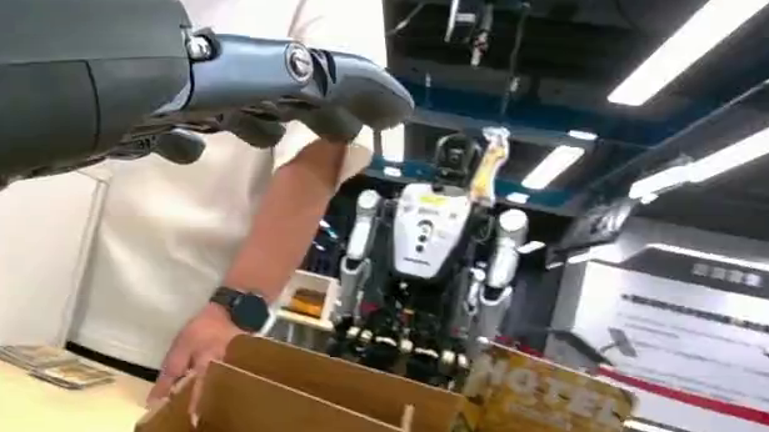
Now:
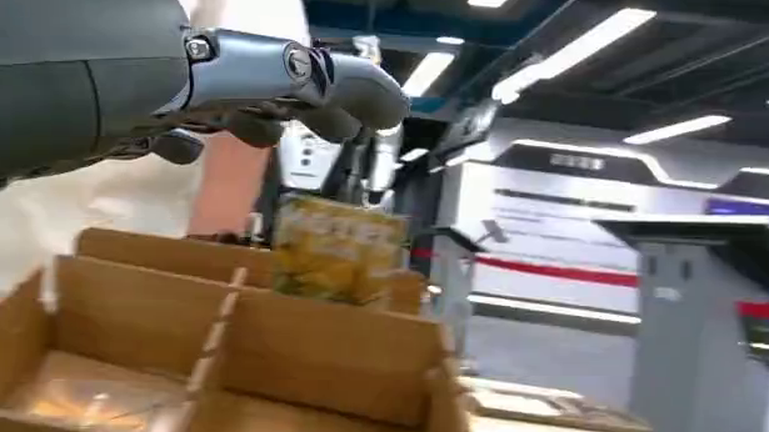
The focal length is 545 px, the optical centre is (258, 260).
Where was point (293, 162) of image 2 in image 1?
[407, 248]
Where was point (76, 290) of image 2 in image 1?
[223, 402]
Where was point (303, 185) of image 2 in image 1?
[415, 271]
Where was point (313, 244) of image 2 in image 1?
[511, 402]
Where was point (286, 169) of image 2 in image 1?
[399, 253]
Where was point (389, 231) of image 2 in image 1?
[613, 404]
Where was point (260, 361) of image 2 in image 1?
out of view
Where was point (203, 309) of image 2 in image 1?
out of view
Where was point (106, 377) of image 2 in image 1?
out of view
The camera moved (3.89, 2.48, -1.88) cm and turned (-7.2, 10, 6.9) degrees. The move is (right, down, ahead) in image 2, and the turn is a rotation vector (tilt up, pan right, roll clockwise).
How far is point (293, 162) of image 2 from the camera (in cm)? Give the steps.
In image 1: (407, 248)
Lens distortion: small
Corrected for the turn = (407, 248) rotated by (7.2, -10, -6.9) degrees = (303, 168)
Disparity in x = 303 - 293 = 10 px
Pixels from centre = 303 - 258 = 45 px
Depth = (focal length · move right - pixels from centre · move ahead) / disparity = (545 · 3.89 - 45 · (-1.88)) / 10 = (2120.05 - (-84.6)) / 10 = 2204.65 / 10 = 220.5 cm
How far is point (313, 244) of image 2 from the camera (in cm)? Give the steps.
In image 1: (511, 402)
Lens distortion: small
Corrected for the turn = (511, 402) rotated by (7.2, -10, -6.9) degrees = (409, 301)
Disparity in x = 409 - 313 = 96 px
Pixels from centre = 409 - 258 = 151 px
Depth = (focal length · move right - pixels from centre · move ahead) / disparity = (545 · 3.89 - 151 · (-1.88)) / 96 = (2120.05 - (-283.88)) / 96 = 2403.93 / 96 = 25.0 cm
